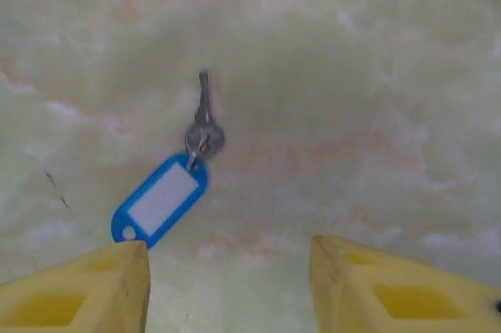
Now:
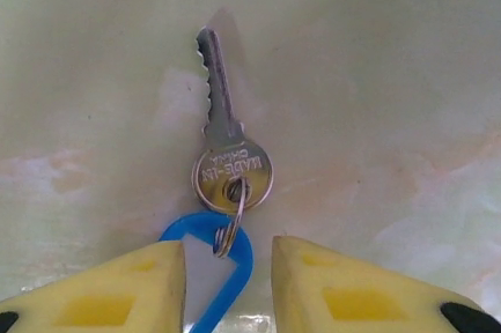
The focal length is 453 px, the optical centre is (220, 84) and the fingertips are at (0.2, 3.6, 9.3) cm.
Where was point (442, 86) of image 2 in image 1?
[317, 118]
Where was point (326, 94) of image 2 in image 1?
[258, 110]
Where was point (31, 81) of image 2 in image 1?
[120, 81]
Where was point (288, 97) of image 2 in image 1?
[238, 108]
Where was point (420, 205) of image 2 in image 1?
[301, 176]
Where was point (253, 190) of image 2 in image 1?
[213, 148]
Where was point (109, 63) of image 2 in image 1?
[157, 79]
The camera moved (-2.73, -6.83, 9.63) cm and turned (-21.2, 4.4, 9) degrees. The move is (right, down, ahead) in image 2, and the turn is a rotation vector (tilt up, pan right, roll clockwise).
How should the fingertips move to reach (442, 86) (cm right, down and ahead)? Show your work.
Match in image 1: (317, 118)
Lens distortion: small
Without the rotation = (317, 118) rotated by (21.2, -4.4, -9) degrees = (275, -66)
Parallax in x = 275 − 442 = -167 px
Pixels from centre = 275 − 220 = 55 px
Depth = (focal length × move right − pixels from centre × move ahead) ÷ parallax = (453 × (-2.73) − 55 × 9.63) ÷ (-167) = (-1236.69 − 529.65) ÷ (-167) = -1766.34 ÷ (-167) = 10.6 cm
Right of the camera = (x − centre x) × depth ÷ focal length = (442 − 220) × 10.6 ÷ 453 = 5.2 cm
Down from the camera = (y − centre y) × depth ÷ focal length = (86 − 84) × 10.6 ÷ 453 = 0.0 cm
From the fingertips = (right, down, depth) − fingertips = (5.2, 0.0, 10.6) − (0.2, 3.6, 9.3) = (5.0, -3.6, 1.3) cm
Between the fingers? no
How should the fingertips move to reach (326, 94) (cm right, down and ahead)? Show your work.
Match in image 1: (258, 110)
Lens distortion: small
Without the rotation = (258, 110) rotated by (21.2, -4.4, -9) degrees = (214, -65)
Parallax in y = -65 − 94 = -159 px
Pixels from centre = -65 − 84 = -149 px
Depth = (focal length × move down − pixels from centre × move ahead) ÷ parallax = (453 × (-6.83) − (-149) × 9.63) ÷ (-159) = (-3093.99 − (-1434.87)) ÷ (-159) = -1659.12 ÷ (-159) = 10.4 cm
Right of the camera = (x − centre x) × depth ÷ focal length = (326 − 220) × 10.4 ÷ 453 = 2.4 cm
Down from the camera = (y − centre y) × depth ÷ focal length = (94 − 84) × 10.4 ÷ 453 = 0.2 cm
From the fingertips = (right, down, depth) − fingertips = (2.4, 0.2, 10.4) − (0.2, 3.6, 9.3) = (2.2, -3.4, 1.1) cm
Between the fingers? no
